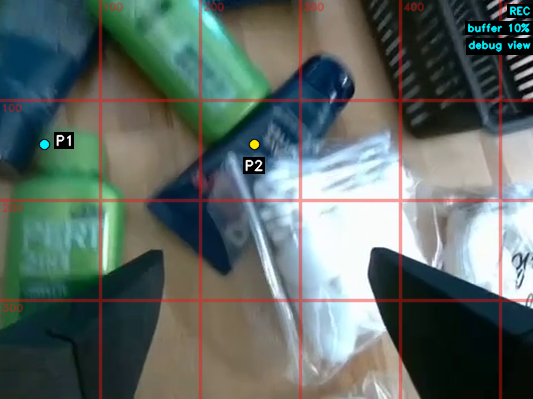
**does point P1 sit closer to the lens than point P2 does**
Yes.

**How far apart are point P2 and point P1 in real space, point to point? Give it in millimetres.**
Approximately 79 mm.

